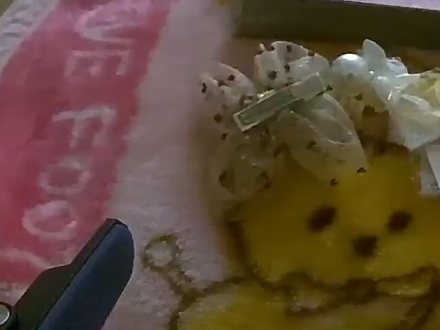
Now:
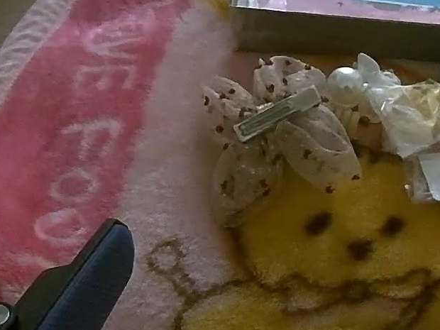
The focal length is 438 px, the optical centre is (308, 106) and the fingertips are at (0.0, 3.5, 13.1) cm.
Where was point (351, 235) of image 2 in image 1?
[357, 231]
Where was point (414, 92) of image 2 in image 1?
[422, 81]
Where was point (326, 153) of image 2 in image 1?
[331, 144]
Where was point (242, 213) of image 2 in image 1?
[242, 207]
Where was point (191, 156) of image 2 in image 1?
[188, 146]
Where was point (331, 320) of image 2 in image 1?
[336, 320]
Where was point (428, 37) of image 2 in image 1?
[434, 24]
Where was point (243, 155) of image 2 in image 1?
[243, 145]
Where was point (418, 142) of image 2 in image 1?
[425, 133]
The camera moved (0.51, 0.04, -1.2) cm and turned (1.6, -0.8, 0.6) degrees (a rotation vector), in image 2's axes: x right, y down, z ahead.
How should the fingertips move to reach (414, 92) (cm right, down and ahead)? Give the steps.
Match in image 1: (422, 81)
Lens distortion: small
Corrected for the turn = (422, 81) rotated by (-1.6, 0.8, -0.6) degrees = (428, 92)
Disparity in x = 428 − 414 = 14 px
Pixels from centre = 428 − 308 = 120 px
Depth = (focal length × move right − pixels from centre × move ahead) / disparity = (438 × 0.51 − 120 × (-1.2)) / 14 = (223.38 − (-144)) / 14 = 367.38 / 14 = 26.2 cm
Right of the camera ≈ 6.5 cm
Down from the camera ≈ -0.9 cm
Offset = (right, down, depth) − fingertips = (6.5, -0.9, 26.2) − (0.0, 3.5, 13.1) = (6.5, -4.4, 13.1) cm
If I closed now, would that point be between the fingertips? no
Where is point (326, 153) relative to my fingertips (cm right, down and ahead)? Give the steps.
Match in image 1: (331, 144)
Lens distortion: small
Corrected for the turn = (331, 144) rotated by (-1.6, 0.8, -0.6) degrees = (338, 156)
Disparity in x = 338 − 326 = 12 px
Pixels from centre = 338 − 308 = 30 px
Depth = (focal length × move right − pixels from centre × move ahead) / disparity = (438 × 0.51 − 30 × (-1.2)) / 12 = (223.38 − (-36)) / 12 = 259.38 / 12 = 21.6 cm
Right of the camera = (x − centre x) × depth / focal length = (326 − 308) × 21.6 / 438 = 0.9 cm
Down from the camera = (y − centre y) × depth / focal length = (153 − 106) × 21.6 / 438 = 2.3 cm
Offset = (right, down, depth) − fingertips = (0.9, 2.3, 21.6) − (0.0, 3.5, 13.1) = (0.9, -1.2, 8.5) cm
If I closed now, would that point be between the fingertips? no
